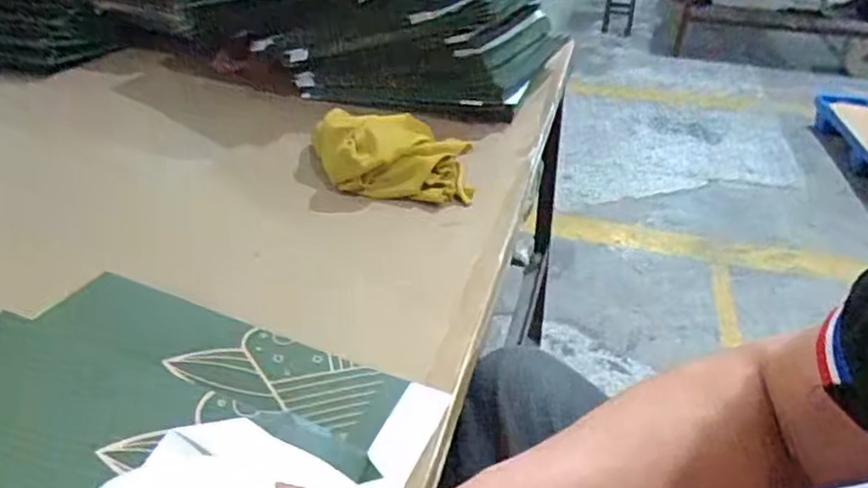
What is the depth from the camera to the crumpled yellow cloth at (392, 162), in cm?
79.7
